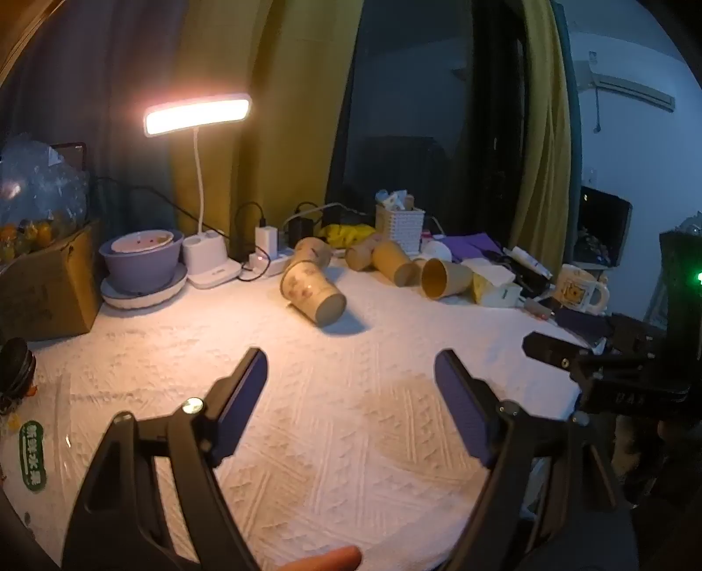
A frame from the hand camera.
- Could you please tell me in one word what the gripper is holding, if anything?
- Nothing
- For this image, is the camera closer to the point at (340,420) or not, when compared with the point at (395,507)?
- no
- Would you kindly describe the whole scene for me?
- The photo shows an indoor table covered with a pale textured cloth, seen from between two dark gripper jaws. Several paper cups lie on their sides towards the back, among bowls, a glowing lamp, a basket and other clutter. Behind the table are curtains and a dark window, with a wall-mounted air conditioner to the right.
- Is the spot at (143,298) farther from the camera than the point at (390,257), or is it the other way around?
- the point at (390,257)
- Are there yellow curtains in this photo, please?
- Yes, there are.
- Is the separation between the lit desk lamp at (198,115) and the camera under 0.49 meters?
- yes
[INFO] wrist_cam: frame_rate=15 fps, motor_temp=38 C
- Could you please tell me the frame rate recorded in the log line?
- 15 fps
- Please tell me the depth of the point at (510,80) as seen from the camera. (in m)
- 0.798 meters
